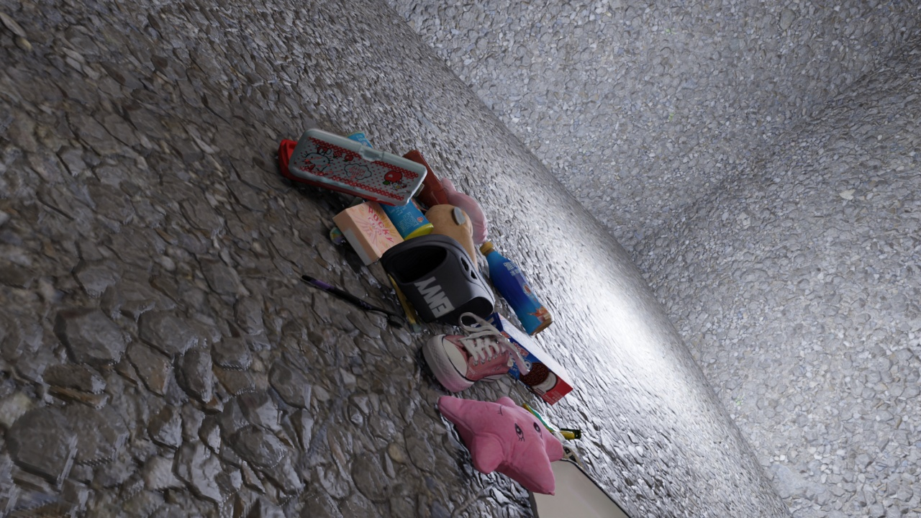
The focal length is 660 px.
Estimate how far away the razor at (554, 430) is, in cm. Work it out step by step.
Opposite edges: (522, 406), (581, 435)
Actual size across the view ≈ 11.0 cm
Size in pixels = sqrt((581 - 522)^2 + (435 - 406)^2) = 66 px
Depth = focal length * actual size / size in pixels = 660 * 11.0 / 66 = 110.0 cm
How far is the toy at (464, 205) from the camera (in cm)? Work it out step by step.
Opposite edges: (444, 177), (484, 242)
Actual size across the view ≈ 16.3 cm
Size in pixels = sqrt((484 - 444)^2 + (242 - 177)^2) = 76 px
Depth = focal length * actual size / size in pixels = 660 * 16.3 / 76 = 141.6 cm
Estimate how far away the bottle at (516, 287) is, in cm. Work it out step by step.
Opposite edges: (483, 243), (542, 330)
Actual size across the view ≈ 22.0 cm
Size in pixels = sqrt((542 - 483)^2 + (330 - 243)^2) = 105 px
Depth = focal length * actual size / size in pixels = 660 * 22.0 / 105 = 138.3 cm
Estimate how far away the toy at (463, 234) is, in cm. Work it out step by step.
Opposite edges: (427, 210), (494, 301)
Actual size across the view ≈ 20.0 cm
Size in pixels = sqrt((494 - 427)^2 + (301 - 210)^2) = 113 px
Depth = focal length * actual size / size in pixels = 660 * 20.0 / 113 = 116.8 cm
